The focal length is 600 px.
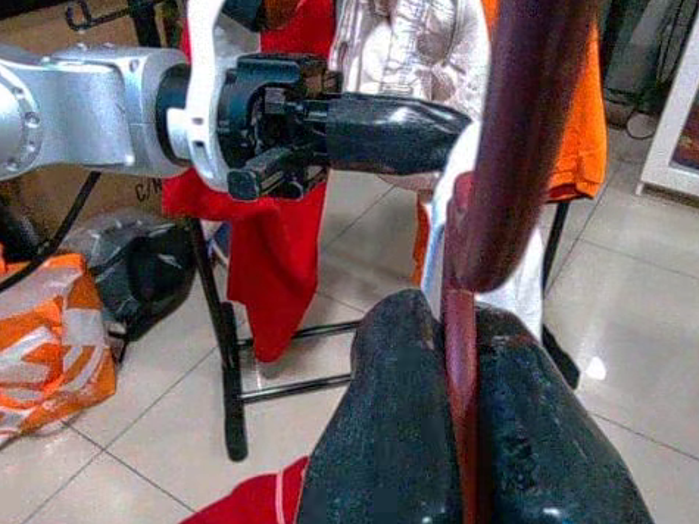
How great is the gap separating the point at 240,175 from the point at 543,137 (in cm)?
18.9

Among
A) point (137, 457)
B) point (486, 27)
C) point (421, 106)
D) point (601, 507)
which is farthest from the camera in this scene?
point (137, 457)

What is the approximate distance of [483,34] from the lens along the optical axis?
731 millimetres

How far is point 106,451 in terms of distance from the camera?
1.116m

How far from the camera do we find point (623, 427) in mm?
1047

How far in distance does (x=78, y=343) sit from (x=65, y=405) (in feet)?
0.537

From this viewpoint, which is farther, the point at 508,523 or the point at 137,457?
the point at 137,457

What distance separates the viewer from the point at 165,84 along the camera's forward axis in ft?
0.891

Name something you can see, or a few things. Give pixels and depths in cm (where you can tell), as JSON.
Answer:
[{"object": "red hanger", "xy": [514, 144]}, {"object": "rack", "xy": [228, 352], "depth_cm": 117.5}]

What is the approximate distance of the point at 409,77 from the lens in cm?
82.1

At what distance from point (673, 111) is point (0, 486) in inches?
66.34

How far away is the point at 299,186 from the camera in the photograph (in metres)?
0.266

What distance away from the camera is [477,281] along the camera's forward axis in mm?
65

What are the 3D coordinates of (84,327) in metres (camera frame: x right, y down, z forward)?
(-0.455, 0.114, 1.056)

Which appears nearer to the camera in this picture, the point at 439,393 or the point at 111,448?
the point at 439,393

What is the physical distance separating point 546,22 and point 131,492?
3.754 feet

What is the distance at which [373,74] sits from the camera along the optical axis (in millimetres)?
851

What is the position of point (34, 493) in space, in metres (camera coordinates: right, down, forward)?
(-0.545, 0.404, 1.065)
